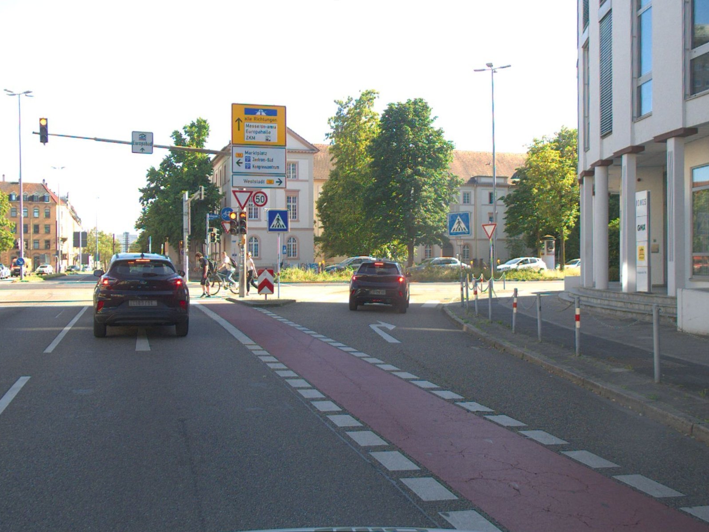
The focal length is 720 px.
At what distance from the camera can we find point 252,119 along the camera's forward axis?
26915 mm

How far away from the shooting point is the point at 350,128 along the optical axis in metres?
73.8

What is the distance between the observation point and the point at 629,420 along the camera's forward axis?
7357mm

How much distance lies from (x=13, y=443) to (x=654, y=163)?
68.8ft

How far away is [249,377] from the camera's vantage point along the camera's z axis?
9228 mm

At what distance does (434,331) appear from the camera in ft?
53.7

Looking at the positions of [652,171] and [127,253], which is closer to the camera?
[127,253]

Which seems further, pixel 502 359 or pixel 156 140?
pixel 156 140

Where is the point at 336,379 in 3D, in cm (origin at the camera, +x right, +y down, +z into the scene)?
(-23, 140, 927)

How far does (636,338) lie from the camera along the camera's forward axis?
13.4 m

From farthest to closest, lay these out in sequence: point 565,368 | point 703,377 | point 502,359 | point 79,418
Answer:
point 502,359 > point 565,368 > point 703,377 > point 79,418

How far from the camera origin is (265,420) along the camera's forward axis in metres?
6.88

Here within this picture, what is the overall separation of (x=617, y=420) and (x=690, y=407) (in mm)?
788

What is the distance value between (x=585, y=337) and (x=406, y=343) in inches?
138

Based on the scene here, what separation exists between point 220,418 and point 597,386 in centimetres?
499

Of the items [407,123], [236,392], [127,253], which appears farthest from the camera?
[407,123]

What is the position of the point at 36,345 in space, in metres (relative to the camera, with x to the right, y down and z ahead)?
(-5.43, 1.29, 12.07)

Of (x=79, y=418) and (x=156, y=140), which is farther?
(x=156, y=140)

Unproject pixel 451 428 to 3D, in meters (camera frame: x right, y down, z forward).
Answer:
(0.91, 1.45, 6.74)

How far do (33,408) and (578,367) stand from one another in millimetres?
7222

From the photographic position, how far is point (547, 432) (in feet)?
21.9

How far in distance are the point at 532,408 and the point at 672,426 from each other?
1.36 m

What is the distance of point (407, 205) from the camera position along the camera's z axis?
222 feet
